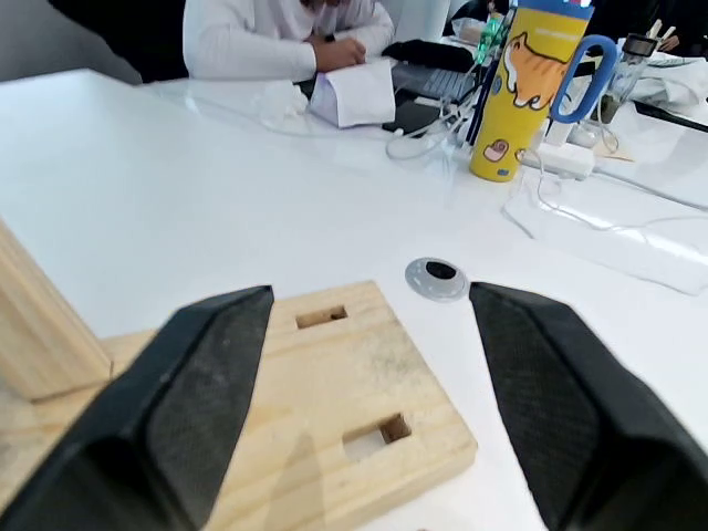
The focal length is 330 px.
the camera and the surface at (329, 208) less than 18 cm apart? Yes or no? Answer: No.
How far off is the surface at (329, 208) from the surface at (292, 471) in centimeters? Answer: 28.9 cm.
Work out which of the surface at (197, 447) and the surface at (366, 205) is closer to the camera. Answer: The surface at (197, 447).
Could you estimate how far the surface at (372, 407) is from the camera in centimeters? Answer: 18.5 cm.
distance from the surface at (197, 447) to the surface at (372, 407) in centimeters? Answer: 13.3 cm.
